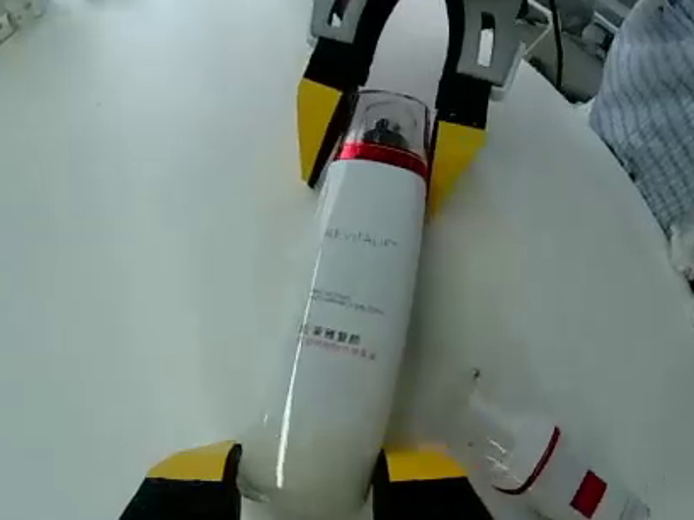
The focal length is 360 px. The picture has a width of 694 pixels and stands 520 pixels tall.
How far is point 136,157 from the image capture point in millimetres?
179

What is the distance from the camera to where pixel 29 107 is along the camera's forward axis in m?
0.212

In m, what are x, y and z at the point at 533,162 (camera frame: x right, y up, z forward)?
(0.114, 0.060, 0.192)

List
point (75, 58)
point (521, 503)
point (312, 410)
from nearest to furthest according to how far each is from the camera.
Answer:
1. point (312, 410)
2. point (521, 503)
3. point (75, 58)

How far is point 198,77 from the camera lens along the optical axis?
215 mm

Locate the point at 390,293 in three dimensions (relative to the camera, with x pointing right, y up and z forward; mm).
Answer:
(13, -10, 104)

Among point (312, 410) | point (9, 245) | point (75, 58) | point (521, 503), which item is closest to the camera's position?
point (312, 410)

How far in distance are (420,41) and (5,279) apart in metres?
0.337

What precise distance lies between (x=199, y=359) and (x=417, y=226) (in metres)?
0.097

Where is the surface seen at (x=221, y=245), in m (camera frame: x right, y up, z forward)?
(-0.056, 0.007, 0.154)

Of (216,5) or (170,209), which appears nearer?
(170,209)

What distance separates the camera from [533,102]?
222mm

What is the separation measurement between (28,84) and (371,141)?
394mm

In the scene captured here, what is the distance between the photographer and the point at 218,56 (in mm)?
228

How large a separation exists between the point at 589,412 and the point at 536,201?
112mm

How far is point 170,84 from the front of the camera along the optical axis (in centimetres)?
21.2

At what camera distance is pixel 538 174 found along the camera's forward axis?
188mm

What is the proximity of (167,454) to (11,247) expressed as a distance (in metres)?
0.164

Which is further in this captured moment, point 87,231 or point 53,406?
point 87,231

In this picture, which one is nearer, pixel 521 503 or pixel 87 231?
pixel 521 503

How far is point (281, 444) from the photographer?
0.086m

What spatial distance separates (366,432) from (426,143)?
0.356 ft

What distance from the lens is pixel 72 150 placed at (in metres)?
0.183
